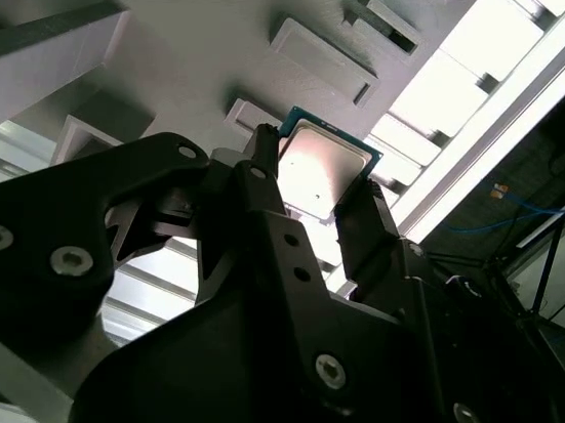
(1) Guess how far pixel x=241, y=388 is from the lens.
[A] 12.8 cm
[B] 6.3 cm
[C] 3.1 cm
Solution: [B] 6.3 cm
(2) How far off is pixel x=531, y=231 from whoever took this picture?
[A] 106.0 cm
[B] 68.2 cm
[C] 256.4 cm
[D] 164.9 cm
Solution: [A] 106.0 cm
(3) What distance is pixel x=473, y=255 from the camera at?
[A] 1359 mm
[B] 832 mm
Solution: [A] 1359 mm
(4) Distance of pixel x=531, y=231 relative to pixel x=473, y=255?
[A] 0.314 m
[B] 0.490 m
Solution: [A] 0.314 m
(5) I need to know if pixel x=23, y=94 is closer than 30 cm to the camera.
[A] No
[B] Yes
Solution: [B] Yes
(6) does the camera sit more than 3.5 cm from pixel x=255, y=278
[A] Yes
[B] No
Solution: [A] Yes
